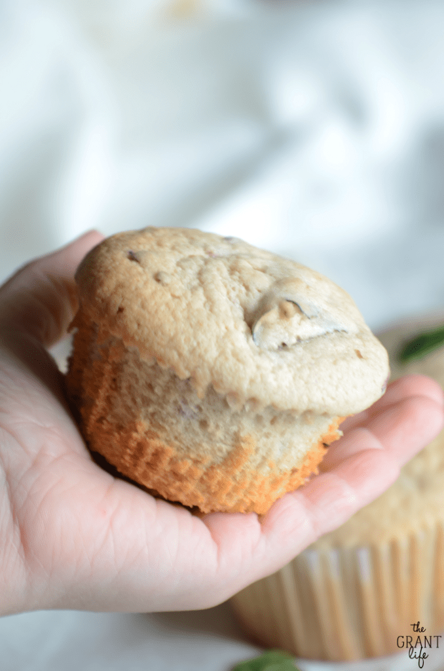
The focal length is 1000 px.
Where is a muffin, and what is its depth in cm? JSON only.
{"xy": [213, 367], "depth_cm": 20.6}
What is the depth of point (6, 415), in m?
0.227
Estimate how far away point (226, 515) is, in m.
0.231
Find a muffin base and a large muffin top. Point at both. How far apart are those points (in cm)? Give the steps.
Muffin base: at (188, 430), depth ≈ 21.8 cm
Large muffin top: at (234, 318), depth ≈ 21.4 cm
Offset across the image ≈ 2.6 cm
Depth offset = 21.8 - 21.4 = 0.4 cm
Straight-line distance = √(offset across the image² + depth offset²) = √(2.6² + 0.4²) = 2.6 cm
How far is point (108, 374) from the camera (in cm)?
22.4
